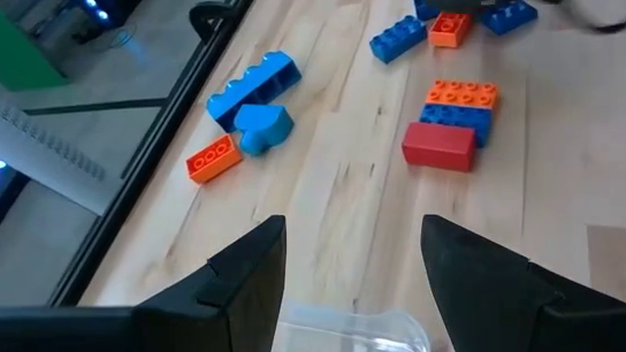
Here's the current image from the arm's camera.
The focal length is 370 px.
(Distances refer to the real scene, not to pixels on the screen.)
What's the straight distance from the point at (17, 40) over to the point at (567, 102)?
The point at (567, 102) lies at a distance from the point at (17, 40) of about 3.508 m.
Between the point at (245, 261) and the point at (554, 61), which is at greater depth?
Of the point at (245, 261) and the point at (554, 61), the one sitting further away is the point at (554, 61).
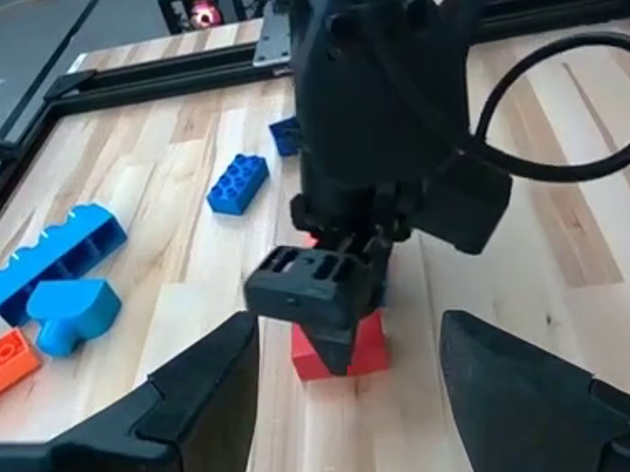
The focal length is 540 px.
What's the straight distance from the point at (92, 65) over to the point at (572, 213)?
The point at (572, 213) lies at a distance from the point at (92, 65) of about 0.711 m.
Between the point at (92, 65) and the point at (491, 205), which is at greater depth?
Of the point at (92, 65) and the point at (491, 205), the one sitting further away is the point at (92, 65).
